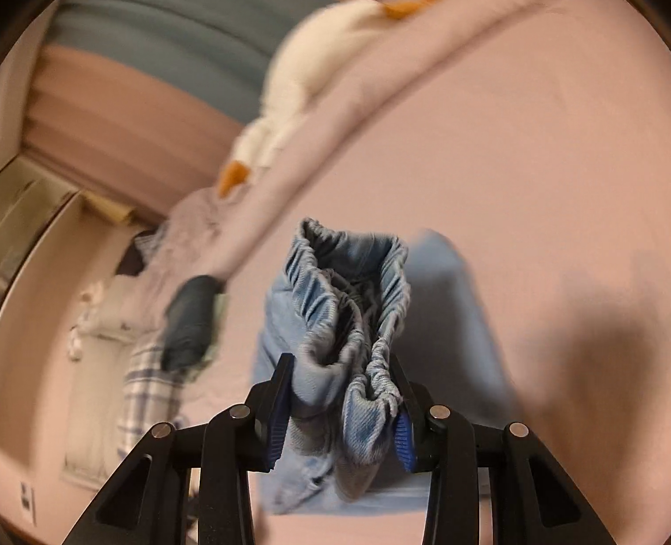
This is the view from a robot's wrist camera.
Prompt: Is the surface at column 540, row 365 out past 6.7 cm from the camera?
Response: yes

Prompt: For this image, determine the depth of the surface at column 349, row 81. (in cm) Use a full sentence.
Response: Looking through the camera, the surface at column 349, row 81 is about 37.8 cm away.

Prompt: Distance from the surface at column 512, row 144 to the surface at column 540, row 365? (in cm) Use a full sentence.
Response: A straight line from the surface at column 540, row 365 to the surface at column 512, row 144 would be 16.4 cm long.

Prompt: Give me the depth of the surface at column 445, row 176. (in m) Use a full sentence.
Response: The distance between the lens and the surface at column 445, row 176 is 0.212 m.

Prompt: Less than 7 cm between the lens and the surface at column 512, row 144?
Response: no

